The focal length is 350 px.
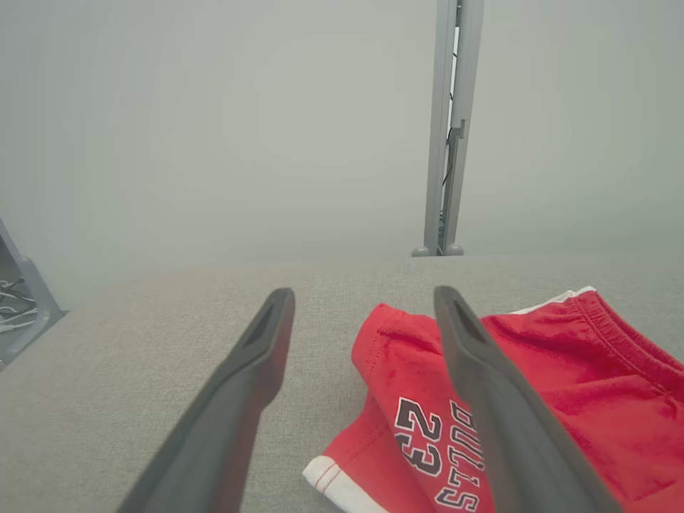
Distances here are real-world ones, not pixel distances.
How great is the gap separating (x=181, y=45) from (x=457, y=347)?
0.743 metres

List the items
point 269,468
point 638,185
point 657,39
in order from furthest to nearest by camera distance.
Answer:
point 638,185, point 657,39, point 269,468

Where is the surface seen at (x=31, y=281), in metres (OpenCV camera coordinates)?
(-0.757, 0.061, 0.887)

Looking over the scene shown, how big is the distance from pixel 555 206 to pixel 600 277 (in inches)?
13.94

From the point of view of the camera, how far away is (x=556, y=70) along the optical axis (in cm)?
59.6

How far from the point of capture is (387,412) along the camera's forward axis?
0.646ft

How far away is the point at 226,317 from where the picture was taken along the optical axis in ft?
1.255

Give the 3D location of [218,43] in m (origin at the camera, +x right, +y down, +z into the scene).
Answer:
(-0.212, -0.370, 0.628)

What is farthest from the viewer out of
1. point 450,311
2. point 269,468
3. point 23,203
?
point 23,203

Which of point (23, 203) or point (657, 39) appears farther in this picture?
point (23, 203)

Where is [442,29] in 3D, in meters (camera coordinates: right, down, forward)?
(0.171, -0.385, 0.586)

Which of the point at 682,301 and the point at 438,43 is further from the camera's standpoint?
the point at 438,43

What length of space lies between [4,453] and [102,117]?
0.642m

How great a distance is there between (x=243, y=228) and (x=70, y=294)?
1.675 ft

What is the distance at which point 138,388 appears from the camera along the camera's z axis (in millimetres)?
304

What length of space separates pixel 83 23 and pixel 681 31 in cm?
103.7

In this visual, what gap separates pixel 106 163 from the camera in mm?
746

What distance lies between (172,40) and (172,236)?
1.260 ft

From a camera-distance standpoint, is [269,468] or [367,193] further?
[367,193]

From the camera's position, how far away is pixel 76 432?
0.885 feet

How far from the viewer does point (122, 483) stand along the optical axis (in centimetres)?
23.0

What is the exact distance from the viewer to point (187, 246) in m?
0.821

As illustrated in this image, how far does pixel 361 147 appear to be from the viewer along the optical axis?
2.251ft
